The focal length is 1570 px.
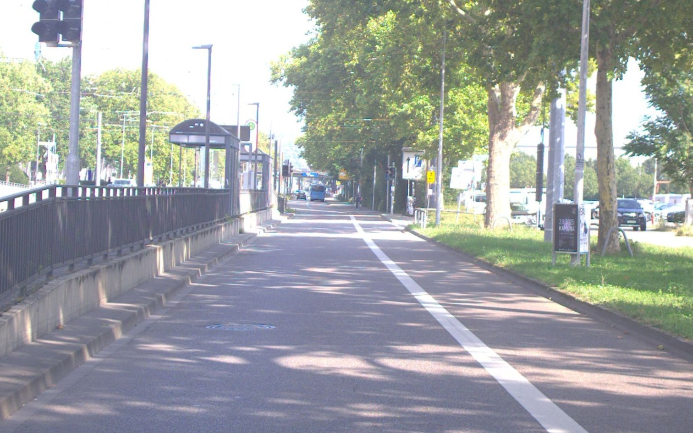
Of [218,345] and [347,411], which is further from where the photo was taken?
[218,345]

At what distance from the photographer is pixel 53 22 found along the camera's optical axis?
18.6 meters

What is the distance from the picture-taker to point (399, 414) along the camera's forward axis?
419 inches

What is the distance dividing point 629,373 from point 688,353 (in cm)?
199

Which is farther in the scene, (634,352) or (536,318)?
(536,318)

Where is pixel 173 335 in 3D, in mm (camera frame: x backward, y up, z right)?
(-16567, -1242, -1820)

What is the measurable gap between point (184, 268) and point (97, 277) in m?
9.59

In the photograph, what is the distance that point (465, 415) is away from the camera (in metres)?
10.7

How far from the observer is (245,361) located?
45.2 ft

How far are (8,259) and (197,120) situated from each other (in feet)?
112

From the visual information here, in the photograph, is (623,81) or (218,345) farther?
(623,81)

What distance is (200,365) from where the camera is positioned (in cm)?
1359

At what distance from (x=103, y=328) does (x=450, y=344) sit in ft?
11.4

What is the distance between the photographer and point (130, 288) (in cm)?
2000

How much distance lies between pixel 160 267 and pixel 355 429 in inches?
546

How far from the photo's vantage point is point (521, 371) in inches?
526

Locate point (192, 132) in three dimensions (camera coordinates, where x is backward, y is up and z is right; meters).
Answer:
(-47.07, 2.52, -4.61)

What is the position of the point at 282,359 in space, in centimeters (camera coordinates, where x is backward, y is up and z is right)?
(-1407, -127, -57)

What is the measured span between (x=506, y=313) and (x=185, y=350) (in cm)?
596

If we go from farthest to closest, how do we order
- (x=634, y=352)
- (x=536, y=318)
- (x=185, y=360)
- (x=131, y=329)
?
(x=536, y=318)
(x=131, y=329)
(x=634, y=352)
(x=185, y=360)

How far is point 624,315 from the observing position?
60.7 feet

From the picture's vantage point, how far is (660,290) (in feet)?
71.9

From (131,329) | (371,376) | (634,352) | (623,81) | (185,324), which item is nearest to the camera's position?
(371,376)
